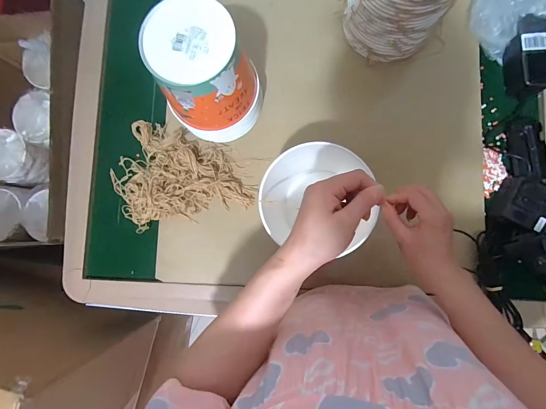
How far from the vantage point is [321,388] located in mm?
248

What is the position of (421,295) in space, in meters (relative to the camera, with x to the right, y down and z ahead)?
(0.211, 0.129, 0.423)

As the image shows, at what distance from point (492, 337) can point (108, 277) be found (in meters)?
0.610

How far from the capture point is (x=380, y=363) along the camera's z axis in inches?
11.42

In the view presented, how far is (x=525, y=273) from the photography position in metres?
0.503

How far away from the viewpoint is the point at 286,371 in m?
0.269

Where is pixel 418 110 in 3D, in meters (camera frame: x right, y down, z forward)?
(0.281, -0.182, 0.576)

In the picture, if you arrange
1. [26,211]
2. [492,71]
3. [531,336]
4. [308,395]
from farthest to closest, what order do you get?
[26,211] → [531,336] → [492,71] → [308,395]

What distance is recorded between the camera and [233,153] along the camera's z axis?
1.882 ft

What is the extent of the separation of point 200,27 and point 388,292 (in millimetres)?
468

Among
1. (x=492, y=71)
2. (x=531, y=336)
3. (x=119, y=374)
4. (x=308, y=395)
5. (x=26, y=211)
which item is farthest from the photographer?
(x=26, y=211)

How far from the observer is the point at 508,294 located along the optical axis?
50.5 cm

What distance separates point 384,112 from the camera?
1.997ft

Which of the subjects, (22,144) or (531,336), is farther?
(22,144)

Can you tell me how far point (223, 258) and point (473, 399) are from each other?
1.357 feet

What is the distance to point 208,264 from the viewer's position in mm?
558

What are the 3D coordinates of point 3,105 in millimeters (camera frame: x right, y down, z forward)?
(-925, -339, 1022)

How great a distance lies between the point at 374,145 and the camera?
619mm

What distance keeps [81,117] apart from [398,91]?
63.7cm

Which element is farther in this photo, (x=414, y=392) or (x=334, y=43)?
(x=334, y=43)

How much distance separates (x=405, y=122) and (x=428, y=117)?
41 mm

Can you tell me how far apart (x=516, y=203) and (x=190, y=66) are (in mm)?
557

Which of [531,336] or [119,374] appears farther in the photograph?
[531,336]
